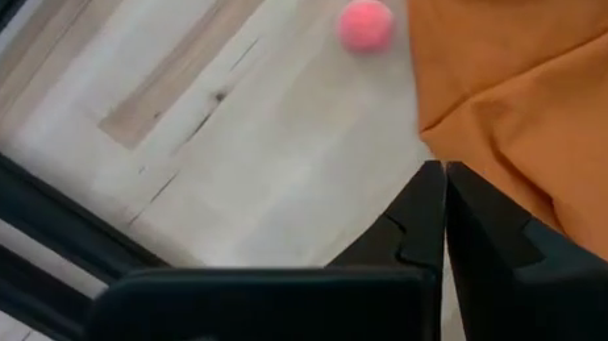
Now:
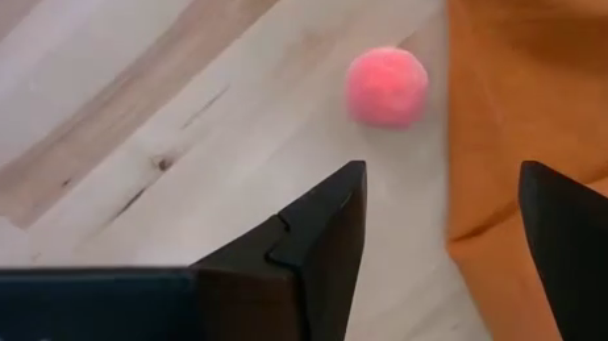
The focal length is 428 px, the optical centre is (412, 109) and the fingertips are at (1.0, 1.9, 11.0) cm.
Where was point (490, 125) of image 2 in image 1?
[439, 45]
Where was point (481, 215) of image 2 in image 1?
[439, 110]
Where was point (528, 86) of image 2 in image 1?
[462, 15]
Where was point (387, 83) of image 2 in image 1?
[366, 23]
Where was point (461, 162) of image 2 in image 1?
[423, 73]
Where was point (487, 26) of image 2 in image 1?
out of view
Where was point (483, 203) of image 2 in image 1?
[440, 101]
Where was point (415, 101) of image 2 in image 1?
[387, 33]
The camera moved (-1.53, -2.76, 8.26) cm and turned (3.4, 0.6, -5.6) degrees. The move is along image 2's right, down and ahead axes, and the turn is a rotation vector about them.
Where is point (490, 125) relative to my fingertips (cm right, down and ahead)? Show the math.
In image 1: (439, 45)
Lens distortion: small
Corrected for the turn = (439, 45) rotated by (-3.4, -0.6, 5.6) degrees = (439, 73)
Disparity in y = 73 - 125 = -52 px
Pixels from centre = 73 - 109 = -36 px
Depth = (focal length * move down - pixels from centre * move ahead) / disparity = (428 * (-2.76) - (-36) * 8.26) / (-52) = (-1181.28 - (-297.36)) / (-52) = -883.92 / (-52) = 17.0 cm
Right of the camera = (x - centre x) * depth / focal length = (490 - 412) * 17.0 / 428 = 3.1 cm
Down from the camera = (y - centre y) * depth / focal length = (125 - 109) * 17.0 / 428 = 0.6 cm
Offset = (right, down, depth) - fingertips = (3.1, 0.6, 17.0) - (1.0, 1.9, 11.0) = (2.1, -1.3, 6.0) cm
Between the fingers? no
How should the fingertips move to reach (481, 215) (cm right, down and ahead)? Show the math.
In image 1: (439, 110)
Lens distortion: small
Corrected for the turn = (439, 110) rotated by (-3.4, -0.6, 5.6) degrees = (433, 138)
Disparity in y = 138 - 215 = -77 px
Pixels from centre = 138 - 109 = 29 px
Depth = (focal length * move down - pixels from centre * move ahead) / disparity = (428 * (-2.76) - 29 * 8.26) / (-77) = (-1181.28 - 239.54) / (-77) = -1420.82 / (-77) = 18.5 cm
Right of the camera = (x - centre x) * depth / focal length = (481 - 412) * 18.5 / 428 = 3.0 cm
Down from the camera = (y - centre y) * depth / focal length = (215 - 109) * 18.5 / 428 = 4.6 cm
Offset = (right, down, depth) - fingertips = (3.0, 4.6, 18.5) - (1.0, 1.9, 11.0) = (2.0, 2.7, 7.5) cm
Between the fingers? no
